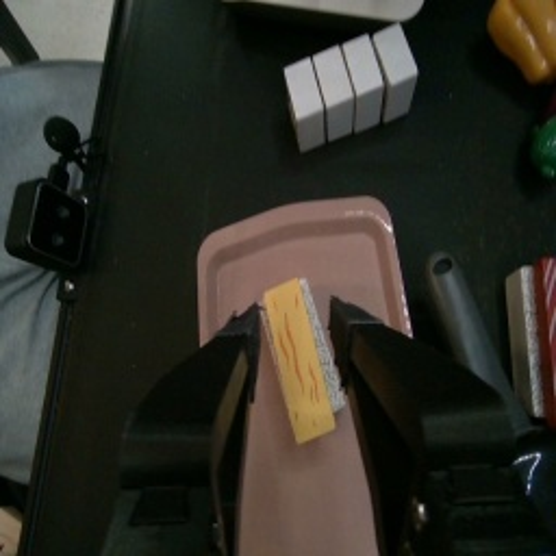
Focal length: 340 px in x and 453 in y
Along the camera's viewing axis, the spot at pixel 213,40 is three hundred twelve millimetres out.
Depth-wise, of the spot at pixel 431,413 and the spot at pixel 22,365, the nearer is the spot at pixel 431,413.
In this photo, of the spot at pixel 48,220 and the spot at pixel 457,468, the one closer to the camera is the spot at pixel 457,468.
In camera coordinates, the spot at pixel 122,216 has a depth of two hundred seventy-eight millimetres.
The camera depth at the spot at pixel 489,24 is two hundred sixty-one millimetres.
